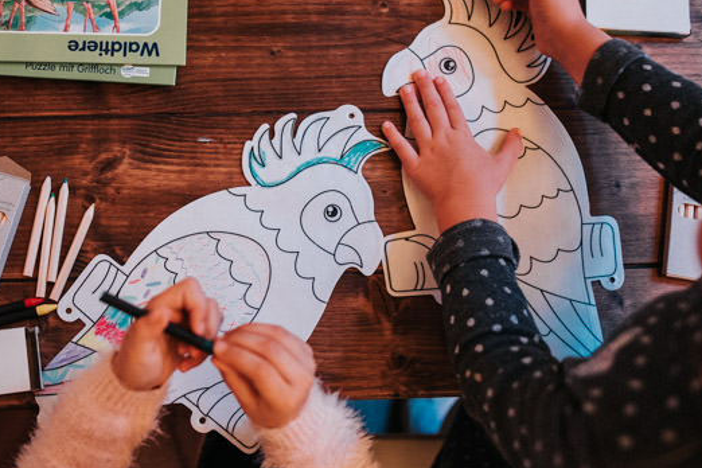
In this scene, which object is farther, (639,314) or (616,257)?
(616,257)

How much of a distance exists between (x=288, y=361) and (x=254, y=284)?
15 centimetres

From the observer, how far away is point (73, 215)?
0.77 m

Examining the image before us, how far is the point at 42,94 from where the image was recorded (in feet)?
2.65

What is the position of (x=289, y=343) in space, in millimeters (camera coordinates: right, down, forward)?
(-58, 103, 664)

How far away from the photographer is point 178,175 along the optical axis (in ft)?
2.62

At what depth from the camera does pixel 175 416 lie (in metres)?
1.04

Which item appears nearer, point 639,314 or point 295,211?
point 639,314

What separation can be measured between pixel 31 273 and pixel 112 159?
15 cm

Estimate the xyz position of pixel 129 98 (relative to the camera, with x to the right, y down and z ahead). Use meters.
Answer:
(-0.25, -0.15, 0.82)

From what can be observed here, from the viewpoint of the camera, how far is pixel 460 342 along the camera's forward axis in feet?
2.36

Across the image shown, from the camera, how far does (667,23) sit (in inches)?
36.3

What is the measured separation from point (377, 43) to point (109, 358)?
1.56ft

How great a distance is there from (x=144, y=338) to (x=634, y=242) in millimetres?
557

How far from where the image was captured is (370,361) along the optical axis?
2.54ft

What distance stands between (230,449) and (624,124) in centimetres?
64

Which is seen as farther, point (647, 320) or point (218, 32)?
point (218, 32)

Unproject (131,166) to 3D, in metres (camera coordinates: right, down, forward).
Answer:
(-0.25, -0.08, 0.79)

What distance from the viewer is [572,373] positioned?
0.63 m

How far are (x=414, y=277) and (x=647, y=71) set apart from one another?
333mm

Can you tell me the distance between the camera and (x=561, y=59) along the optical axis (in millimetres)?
873
